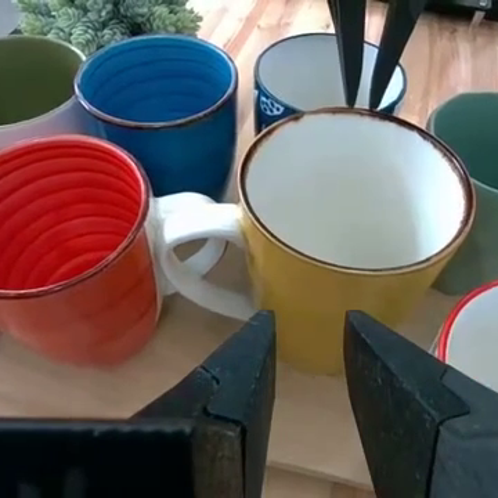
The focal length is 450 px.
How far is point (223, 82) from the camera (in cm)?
25.8
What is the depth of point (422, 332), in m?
0.271
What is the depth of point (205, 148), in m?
0.240
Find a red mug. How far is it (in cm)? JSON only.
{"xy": [44, 216], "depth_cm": 22.0}
